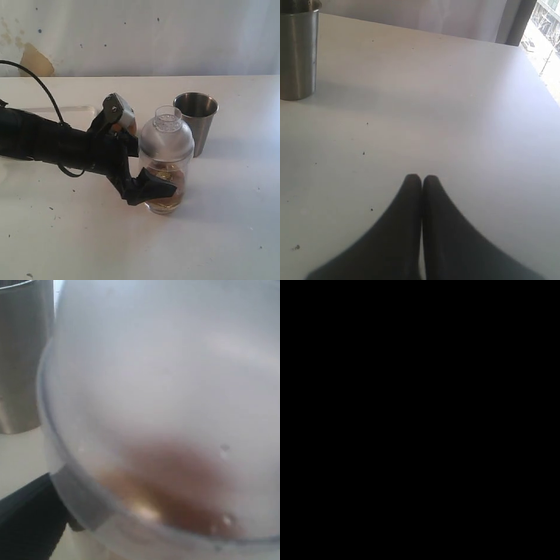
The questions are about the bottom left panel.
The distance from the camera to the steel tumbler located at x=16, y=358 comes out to 171 mm.
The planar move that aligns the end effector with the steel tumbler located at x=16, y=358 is 96 mm to the left and 40 mm up.
